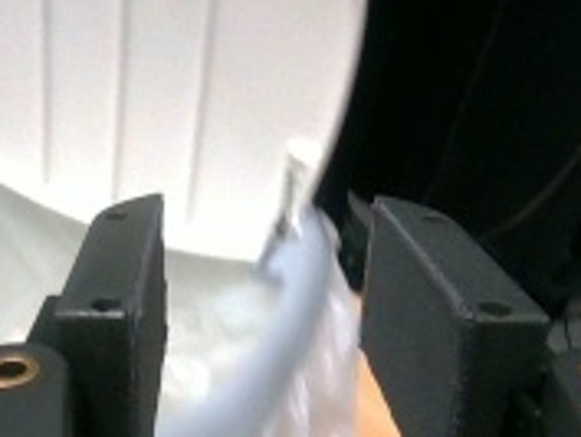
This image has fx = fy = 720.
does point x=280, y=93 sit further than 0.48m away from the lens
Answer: No.
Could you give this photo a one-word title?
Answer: Gripper
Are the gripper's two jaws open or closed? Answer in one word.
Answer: Open
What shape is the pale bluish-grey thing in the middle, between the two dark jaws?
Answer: It is a long, smoothly curved band.
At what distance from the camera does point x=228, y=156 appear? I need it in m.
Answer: Approx. 0.259m.
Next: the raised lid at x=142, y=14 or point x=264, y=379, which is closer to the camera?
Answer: Point x=264, y=379.
